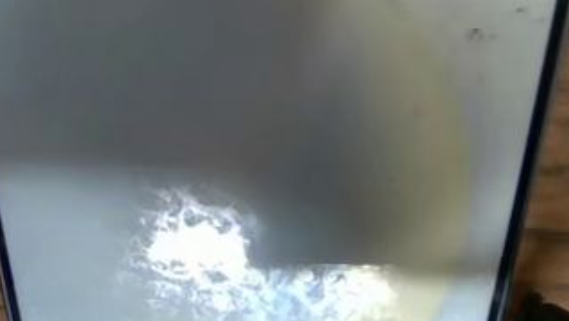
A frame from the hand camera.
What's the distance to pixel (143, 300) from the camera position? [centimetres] 9.0 cm
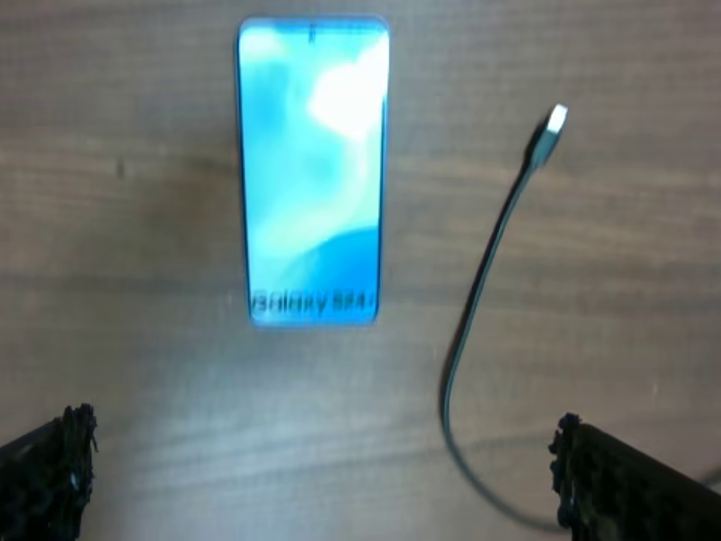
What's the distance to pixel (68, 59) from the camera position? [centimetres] 22.9 cm
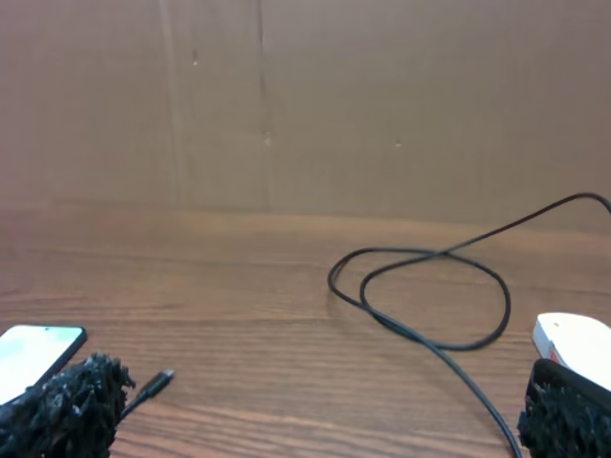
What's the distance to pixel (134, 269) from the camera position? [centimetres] 50.8 cm
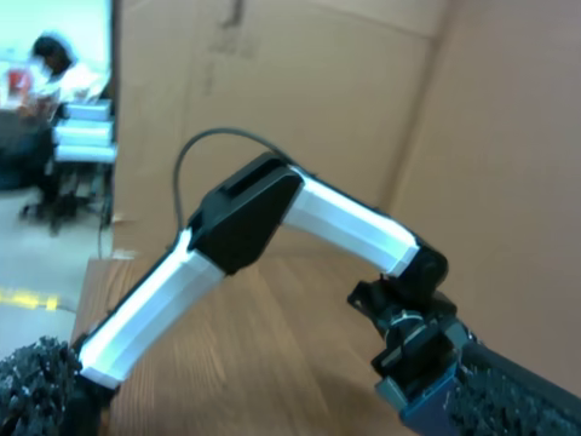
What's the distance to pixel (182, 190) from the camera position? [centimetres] 102.9 cm
